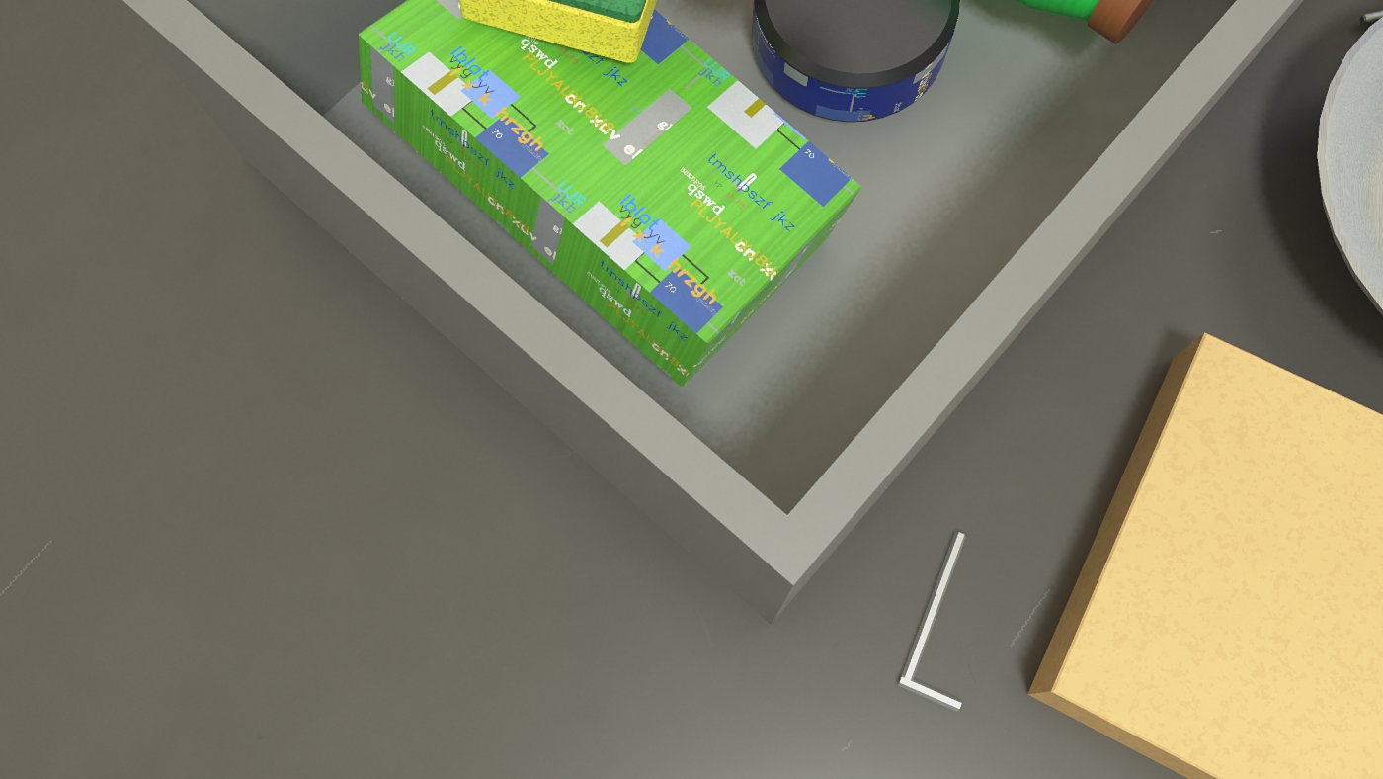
Question: What is the Euclidean distance between pixel <296, 116> and the box at pixel <613, 168>?
a) 110 millimetres
b) 199 millimetres
Answer: a)

Question: Find the depth of pixel <811, 739>.
a) 650 millimetres
b) 420 millimetres
c) 1552 millimetres
d) 1004 millimetres
Answer: b)

Question: Kindly provide the distance between pixel <844, 374> and the hex key at pixel <927, 630>.
a) 174 millimetres
b) 104 millimetres
Answer: b)

Question: Estimate depth: the box at pixel <613, 168>.
a) 1095 millimetres
b) 673 millimetres
c) 254 millimetres
d) 414 millimetres
Answer: d)

Question: Verify: pixel <296, 116> has smaller depth from the camera than pixel <469, 743>.
a) Yes
b) No
Answer: a)

Question: What's the straight distance from pixel <991, 151> over to pixel <811, 739>?
a) 253 millimetres
b) 148 millimetres
Answer: a)

Question: How far is pixel <660, 632> from pixel <469, 743>?
a) 81 millimetres
b) 45 millimetres
c) 25 millimetres
d) 146 millimetres
Answer: a)

